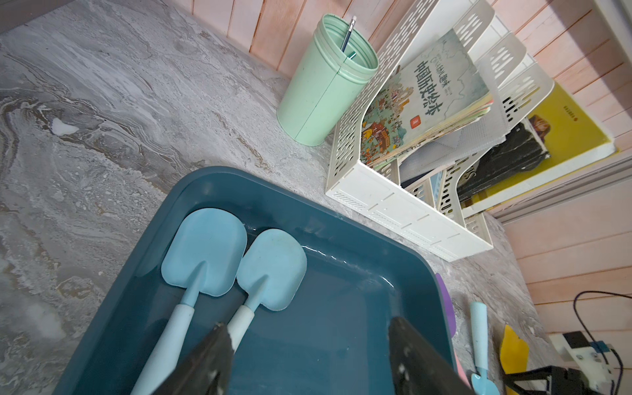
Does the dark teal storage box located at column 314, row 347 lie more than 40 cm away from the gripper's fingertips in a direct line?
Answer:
no
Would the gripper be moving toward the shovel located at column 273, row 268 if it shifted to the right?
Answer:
no
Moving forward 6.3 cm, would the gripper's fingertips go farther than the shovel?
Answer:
no
